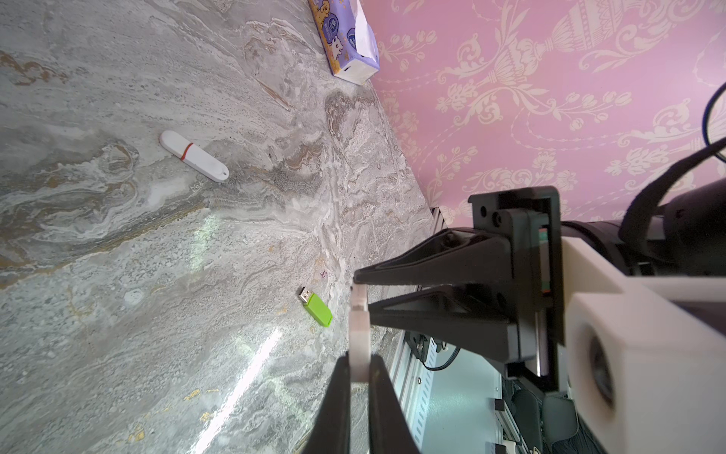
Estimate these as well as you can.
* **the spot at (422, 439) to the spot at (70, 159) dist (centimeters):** 54.1
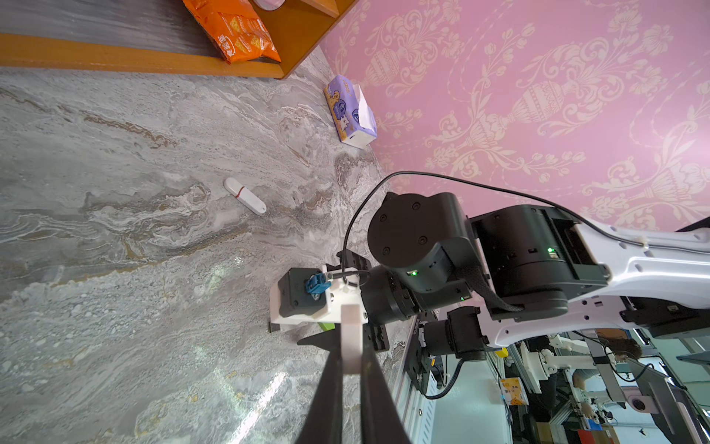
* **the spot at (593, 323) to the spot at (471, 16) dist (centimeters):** 62.4
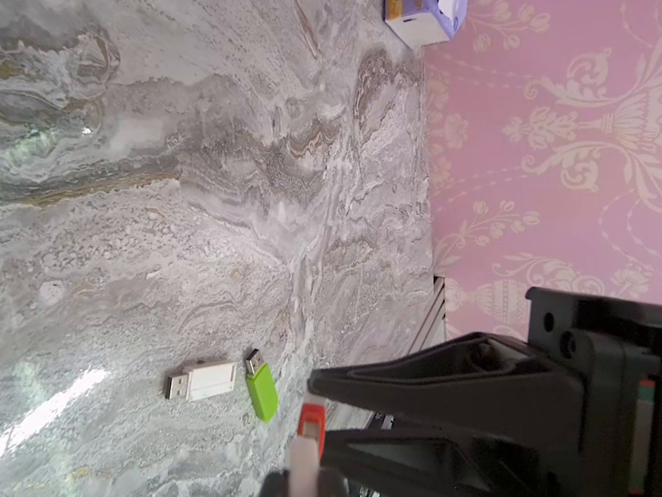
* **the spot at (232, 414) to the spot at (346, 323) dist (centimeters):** 18.0
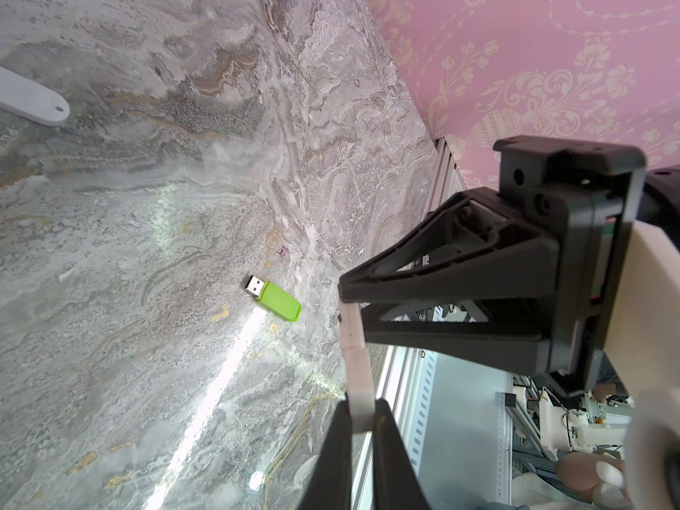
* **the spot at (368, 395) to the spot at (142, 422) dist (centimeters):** 16.7
